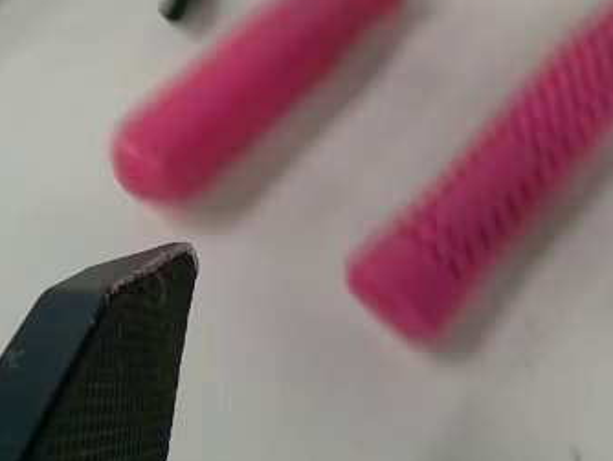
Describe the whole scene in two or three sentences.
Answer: Two blurry pink, rod-shaped objects that look like handles rest diagonally on a whitish surface; the left one looks smooth and the right one has a textured pattern. A dark gripper finger with a gridded inner face and a worn tip reaches in from the lower left. The end of a small black object shows at the top edge.
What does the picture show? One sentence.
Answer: Two pink handle-like objects lie on a pale surface, with a dark gripper finger in the lower-left corner.
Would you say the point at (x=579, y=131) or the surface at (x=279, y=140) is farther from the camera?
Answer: The surface at (x=279, y=140).
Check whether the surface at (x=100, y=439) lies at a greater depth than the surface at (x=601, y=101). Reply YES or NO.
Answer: NO.
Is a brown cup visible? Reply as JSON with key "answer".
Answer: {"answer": "no"}
